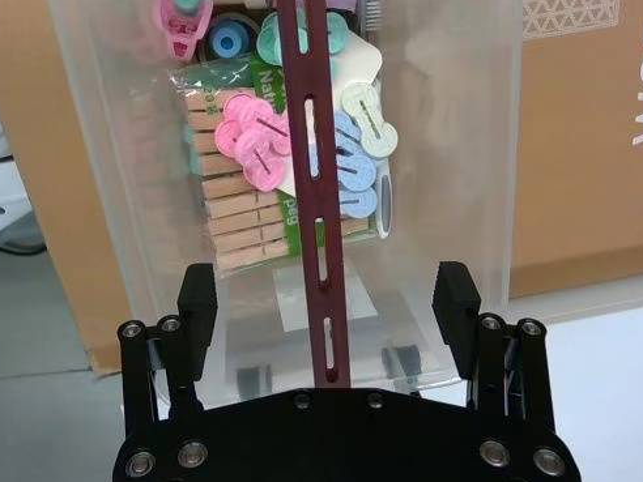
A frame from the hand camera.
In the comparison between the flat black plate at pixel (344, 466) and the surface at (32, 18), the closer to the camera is the flat black plate at pixel (344, 466).
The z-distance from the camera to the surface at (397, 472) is 108 mm.
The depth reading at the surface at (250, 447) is 112 mm.
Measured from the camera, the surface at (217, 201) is 355 mm away.
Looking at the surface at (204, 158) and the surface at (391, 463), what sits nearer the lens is the surface at (391, 463).
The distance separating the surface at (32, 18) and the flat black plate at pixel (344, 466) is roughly 350 mm.
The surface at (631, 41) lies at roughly 388 mm from the camera.
